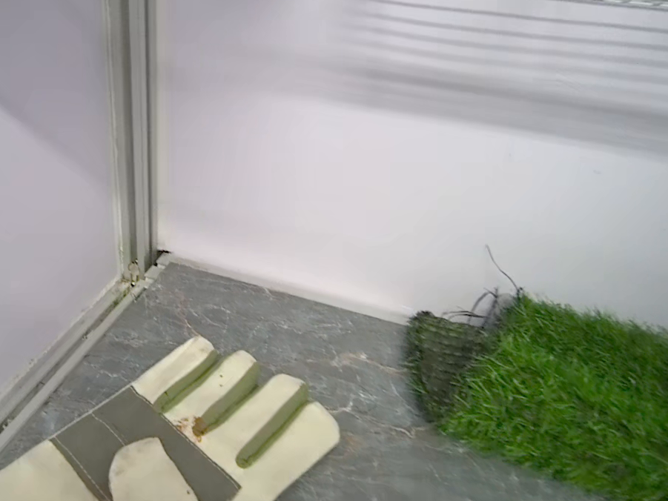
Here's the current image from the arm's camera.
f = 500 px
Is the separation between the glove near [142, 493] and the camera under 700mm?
yes
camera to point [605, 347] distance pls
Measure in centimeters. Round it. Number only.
45
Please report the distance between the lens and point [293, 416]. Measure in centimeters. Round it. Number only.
36
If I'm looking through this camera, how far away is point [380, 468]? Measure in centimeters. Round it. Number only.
35
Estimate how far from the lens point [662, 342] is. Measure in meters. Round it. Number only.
0.47
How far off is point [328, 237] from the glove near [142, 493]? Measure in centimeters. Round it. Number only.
30
